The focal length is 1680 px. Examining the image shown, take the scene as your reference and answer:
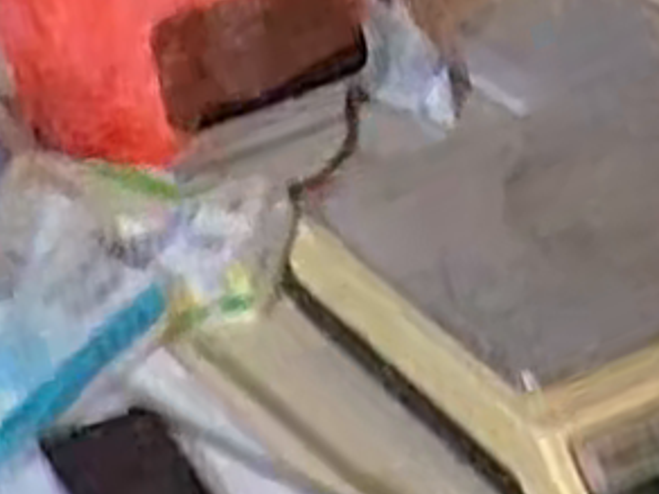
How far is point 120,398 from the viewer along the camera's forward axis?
1068 millimetres

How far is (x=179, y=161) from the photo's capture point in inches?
49.57

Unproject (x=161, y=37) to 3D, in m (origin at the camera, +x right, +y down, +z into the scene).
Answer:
(-0.122, -0.151, 1.217)

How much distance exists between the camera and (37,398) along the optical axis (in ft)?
3.356

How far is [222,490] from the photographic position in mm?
995

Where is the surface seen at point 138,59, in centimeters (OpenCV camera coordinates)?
(-13.9, -13.7, 122.7)

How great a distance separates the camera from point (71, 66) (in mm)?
1250

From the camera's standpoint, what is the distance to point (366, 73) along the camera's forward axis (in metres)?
1.355

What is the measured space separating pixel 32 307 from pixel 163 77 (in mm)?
260

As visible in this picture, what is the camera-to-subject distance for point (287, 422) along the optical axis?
1.076 meters

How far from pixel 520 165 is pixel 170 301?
0.245 meters

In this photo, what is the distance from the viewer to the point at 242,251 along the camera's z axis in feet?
3.765

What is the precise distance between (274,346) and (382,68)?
31.1 cm

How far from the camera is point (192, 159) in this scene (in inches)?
49.60

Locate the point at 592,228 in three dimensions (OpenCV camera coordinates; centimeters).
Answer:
(16.0, -1.0, 105.9)
